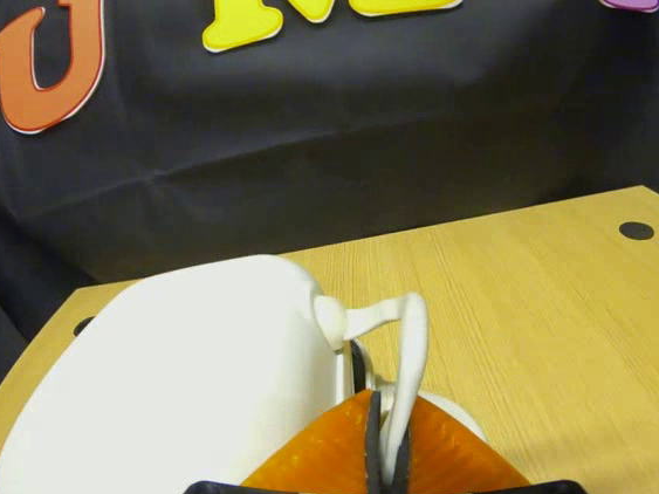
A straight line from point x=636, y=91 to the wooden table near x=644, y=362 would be 469 millimetres long.
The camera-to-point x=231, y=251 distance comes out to 559 millimetres.
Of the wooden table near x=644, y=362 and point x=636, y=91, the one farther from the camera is point x=636, y=91.
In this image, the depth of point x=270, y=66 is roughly 417 millimetres.
